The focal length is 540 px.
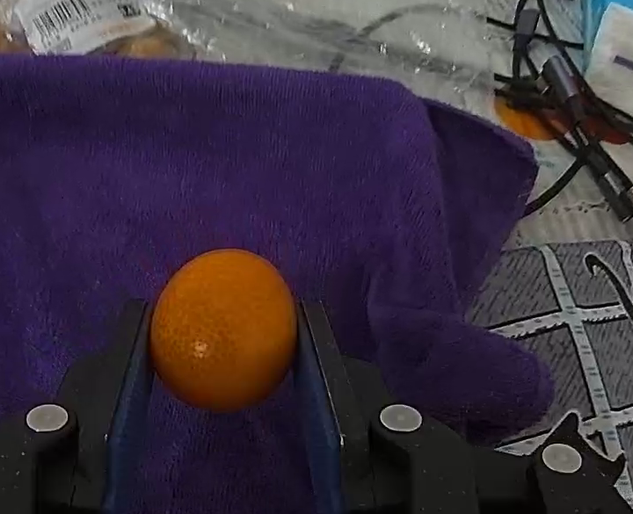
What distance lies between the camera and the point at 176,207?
0.584ft

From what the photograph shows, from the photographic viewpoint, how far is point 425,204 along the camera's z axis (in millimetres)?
157

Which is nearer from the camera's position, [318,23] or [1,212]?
[1,212]

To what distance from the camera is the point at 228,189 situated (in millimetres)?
182

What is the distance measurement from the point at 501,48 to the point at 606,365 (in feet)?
0.562

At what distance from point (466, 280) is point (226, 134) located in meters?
0.094

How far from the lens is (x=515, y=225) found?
19.3cm

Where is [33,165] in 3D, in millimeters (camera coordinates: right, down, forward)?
(-103, -32, 178)

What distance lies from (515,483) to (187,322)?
6.5 cm

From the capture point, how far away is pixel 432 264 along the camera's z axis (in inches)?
5.71

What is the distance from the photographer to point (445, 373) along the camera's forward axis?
0.398 feet

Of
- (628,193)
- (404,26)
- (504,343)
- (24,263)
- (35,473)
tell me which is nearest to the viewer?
(35,473)

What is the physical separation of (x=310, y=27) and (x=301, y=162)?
0.076 m

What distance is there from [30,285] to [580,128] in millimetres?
236

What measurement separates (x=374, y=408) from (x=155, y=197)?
12.1 cm

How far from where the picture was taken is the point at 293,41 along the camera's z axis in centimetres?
20.9

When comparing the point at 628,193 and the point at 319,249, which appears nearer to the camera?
the point at 319,249

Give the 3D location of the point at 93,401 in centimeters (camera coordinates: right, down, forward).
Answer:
(-3.5, 2.4, 8.1)

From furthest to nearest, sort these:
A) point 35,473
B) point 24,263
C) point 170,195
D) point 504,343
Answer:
point 170,195
point 24,263
point 504,343
point 35,473

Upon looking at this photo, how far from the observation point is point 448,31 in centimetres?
23.9

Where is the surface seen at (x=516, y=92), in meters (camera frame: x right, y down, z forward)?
(0.099, -0.075, 0.241)

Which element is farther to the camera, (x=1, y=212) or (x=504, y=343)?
(x=1, y=212)

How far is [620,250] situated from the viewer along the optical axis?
0.196m
